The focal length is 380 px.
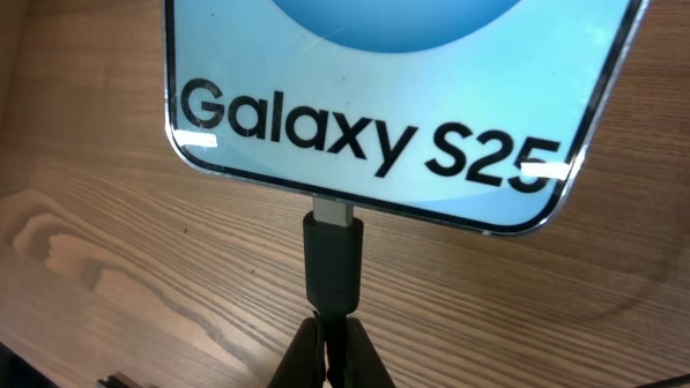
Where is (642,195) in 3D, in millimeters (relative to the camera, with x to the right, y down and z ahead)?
(199, 1, 256)

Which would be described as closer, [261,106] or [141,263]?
[261,106]

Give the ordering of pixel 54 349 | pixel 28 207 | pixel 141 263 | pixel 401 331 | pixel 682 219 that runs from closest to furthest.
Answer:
pixel 682 219
pixel 401 331
pixel 141 263
pixel 54 349
pixel 28 207

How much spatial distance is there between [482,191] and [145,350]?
492 mm

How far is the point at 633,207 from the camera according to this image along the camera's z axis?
0.844 feet

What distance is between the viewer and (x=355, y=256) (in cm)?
8.4

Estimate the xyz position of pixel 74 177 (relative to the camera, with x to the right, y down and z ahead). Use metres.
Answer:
(-0.386, -0.024, 0.519)

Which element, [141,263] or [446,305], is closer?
[446,305]

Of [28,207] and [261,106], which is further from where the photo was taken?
[28,207]

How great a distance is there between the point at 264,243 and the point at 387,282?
134 mm

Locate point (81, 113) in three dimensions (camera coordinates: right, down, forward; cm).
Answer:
(-38.1, -11.6, 52.6)

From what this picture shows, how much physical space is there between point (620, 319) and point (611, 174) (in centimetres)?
9.8

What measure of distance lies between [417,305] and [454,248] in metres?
0.056

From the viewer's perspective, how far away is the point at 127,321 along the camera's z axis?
0.449 metres

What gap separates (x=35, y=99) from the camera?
583mm

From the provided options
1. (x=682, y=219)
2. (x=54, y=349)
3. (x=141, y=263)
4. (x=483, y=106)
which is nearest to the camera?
(x=483, y=106)

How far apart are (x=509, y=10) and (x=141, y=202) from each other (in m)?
0.493

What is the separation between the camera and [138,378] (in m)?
0.434

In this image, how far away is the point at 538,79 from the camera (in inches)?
2.02

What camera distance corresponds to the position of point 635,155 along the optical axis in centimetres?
26.0

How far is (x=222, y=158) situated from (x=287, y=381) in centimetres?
3.9

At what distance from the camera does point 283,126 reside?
6.1cm

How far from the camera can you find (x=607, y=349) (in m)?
0.255
